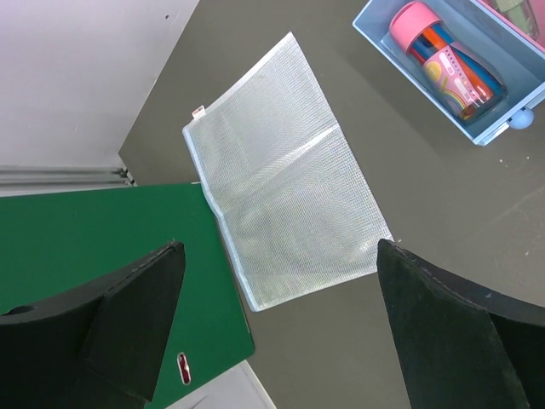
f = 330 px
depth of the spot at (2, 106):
47 centimeters
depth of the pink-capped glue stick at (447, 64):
30 centimeters
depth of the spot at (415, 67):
34 centimeters
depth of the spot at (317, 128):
43 centimeters
